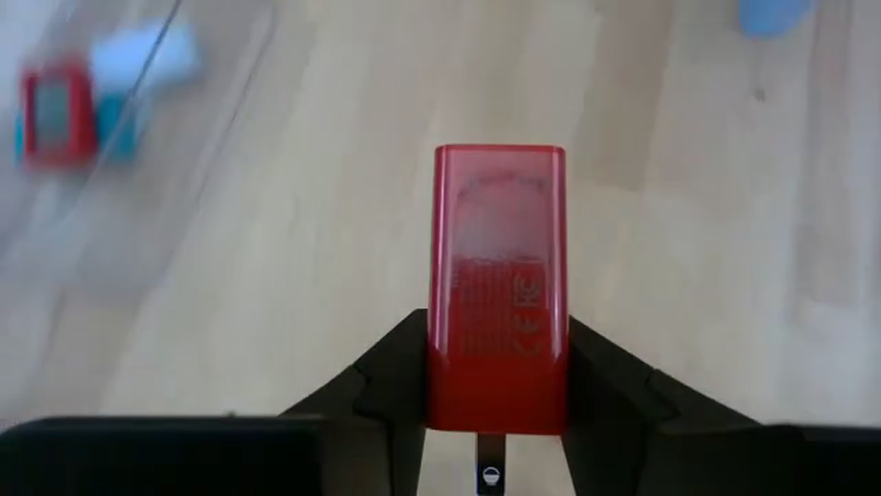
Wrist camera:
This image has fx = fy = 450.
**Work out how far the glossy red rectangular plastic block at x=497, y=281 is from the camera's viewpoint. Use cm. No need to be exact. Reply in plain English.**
The camera is separated from the glossy red rectangular plastic block at x=497, y=281 by 9 centimetres.

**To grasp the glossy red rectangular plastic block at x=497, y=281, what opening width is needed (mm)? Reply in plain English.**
The estimated width of the glossy red rectangular plastic block at x=497, y=281 is 26 millimetres.

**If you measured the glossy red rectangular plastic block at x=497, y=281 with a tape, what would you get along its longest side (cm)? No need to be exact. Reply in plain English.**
The span of the glossy red rectangular plastic block at x=497, y=281 along its longest direction is 6 centimetres.

